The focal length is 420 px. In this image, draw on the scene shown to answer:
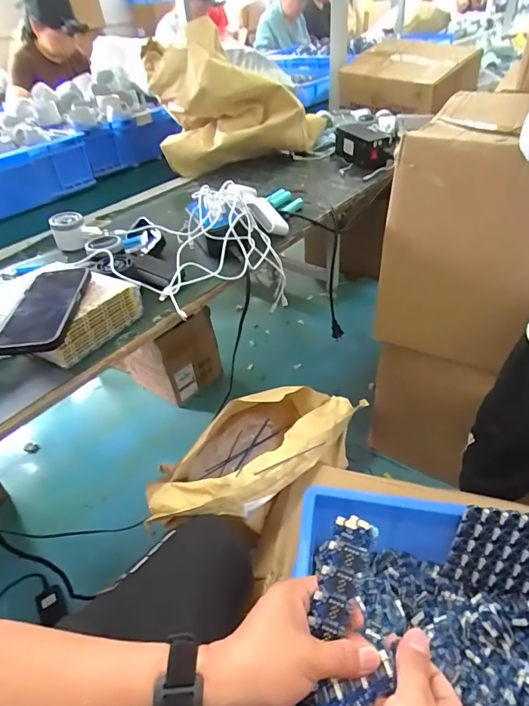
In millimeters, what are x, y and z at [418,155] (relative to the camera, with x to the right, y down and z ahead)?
(266, -342, 731)

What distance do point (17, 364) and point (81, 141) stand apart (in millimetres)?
679

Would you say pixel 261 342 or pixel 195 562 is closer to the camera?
pixel 195 562

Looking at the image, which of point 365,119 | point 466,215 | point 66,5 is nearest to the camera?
point 466,215

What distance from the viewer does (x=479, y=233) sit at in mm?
799

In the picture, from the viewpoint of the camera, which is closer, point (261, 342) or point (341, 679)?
point (341, 679)

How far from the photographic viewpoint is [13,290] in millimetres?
678

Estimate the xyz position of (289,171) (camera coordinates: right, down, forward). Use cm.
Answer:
(5.9, -43.7, 102.1)

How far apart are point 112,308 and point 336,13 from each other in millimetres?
1426

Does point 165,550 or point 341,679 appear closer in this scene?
point 341,679

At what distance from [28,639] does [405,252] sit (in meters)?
0.857

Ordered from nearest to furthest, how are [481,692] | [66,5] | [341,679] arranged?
[341,679] → [481,692] → [66,5]

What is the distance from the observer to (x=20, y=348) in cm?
46.6

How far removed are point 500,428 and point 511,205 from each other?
39.5 centimetres

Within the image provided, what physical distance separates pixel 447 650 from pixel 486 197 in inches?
27.25

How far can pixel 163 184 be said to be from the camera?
101.5cm

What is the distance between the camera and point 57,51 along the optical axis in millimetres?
1565

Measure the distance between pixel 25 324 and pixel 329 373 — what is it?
1.139 m

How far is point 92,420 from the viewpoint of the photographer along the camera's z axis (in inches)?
58.00

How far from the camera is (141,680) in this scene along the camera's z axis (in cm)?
30.9

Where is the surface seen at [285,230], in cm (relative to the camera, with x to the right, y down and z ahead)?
(3.7, -21.5, 74.5)

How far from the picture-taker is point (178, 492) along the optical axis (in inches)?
25.03

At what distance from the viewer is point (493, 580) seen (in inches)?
22.42
